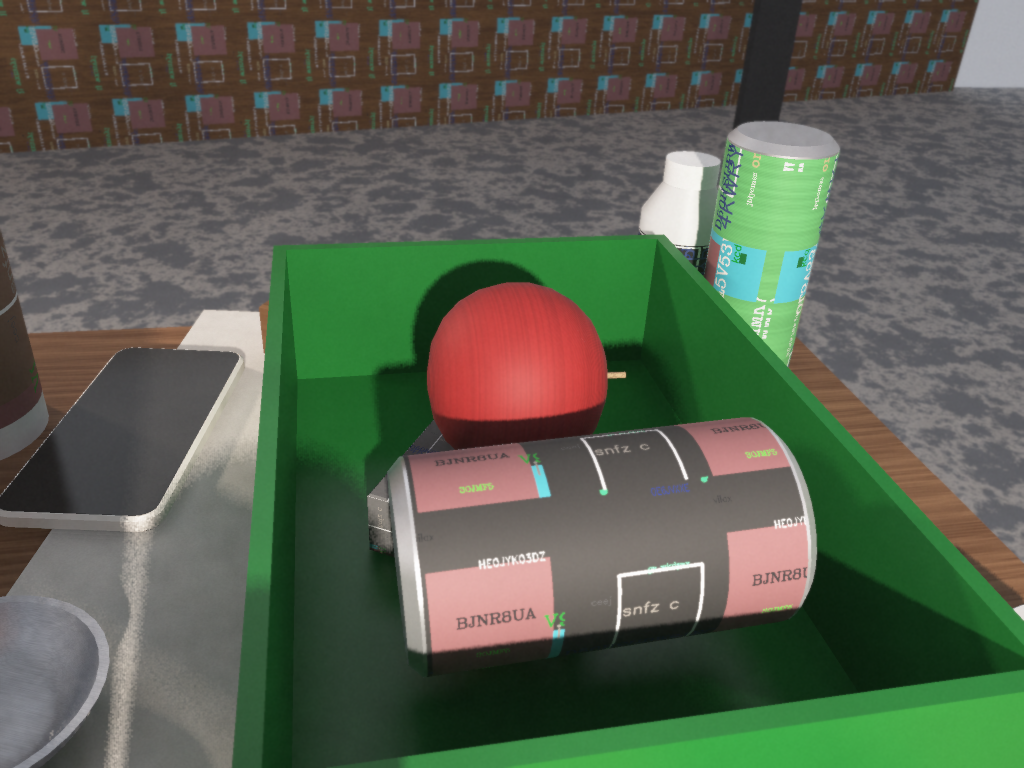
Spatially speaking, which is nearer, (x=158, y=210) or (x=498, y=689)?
(x=498, y=689)

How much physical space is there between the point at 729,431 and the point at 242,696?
15.8 cm

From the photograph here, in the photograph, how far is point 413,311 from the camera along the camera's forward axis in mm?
455

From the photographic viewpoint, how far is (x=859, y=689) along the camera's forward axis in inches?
11.85

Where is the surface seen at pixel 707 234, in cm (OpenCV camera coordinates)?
(10.8, -8.3, 49.2)

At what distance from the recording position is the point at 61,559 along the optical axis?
0.343 m

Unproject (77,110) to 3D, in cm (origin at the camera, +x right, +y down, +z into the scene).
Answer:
(-164.7, -103.7, 335.9)

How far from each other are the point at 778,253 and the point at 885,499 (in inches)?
7.12

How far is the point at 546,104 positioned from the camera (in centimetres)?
414.6

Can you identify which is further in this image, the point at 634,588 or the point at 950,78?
the point at 950,78

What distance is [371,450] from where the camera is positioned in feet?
1.346

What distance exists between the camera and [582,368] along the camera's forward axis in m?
0.315

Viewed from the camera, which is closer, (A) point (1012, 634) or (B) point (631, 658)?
(A) point (1012, 634)

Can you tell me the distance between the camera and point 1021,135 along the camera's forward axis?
431.8 cm

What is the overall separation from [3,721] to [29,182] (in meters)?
3.268

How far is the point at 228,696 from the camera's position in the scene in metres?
0.292

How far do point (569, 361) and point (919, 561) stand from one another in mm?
128
